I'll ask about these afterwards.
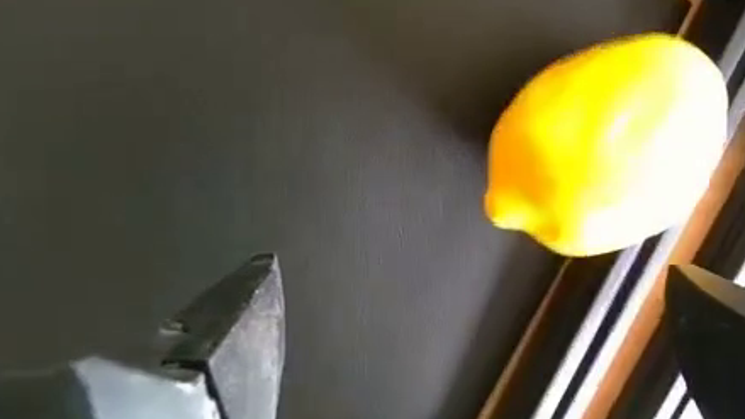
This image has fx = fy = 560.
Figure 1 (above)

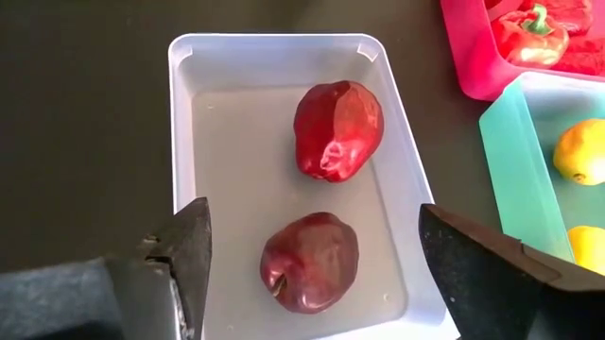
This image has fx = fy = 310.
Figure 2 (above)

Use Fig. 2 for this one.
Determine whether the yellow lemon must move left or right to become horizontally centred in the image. left
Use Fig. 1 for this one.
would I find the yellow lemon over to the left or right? right
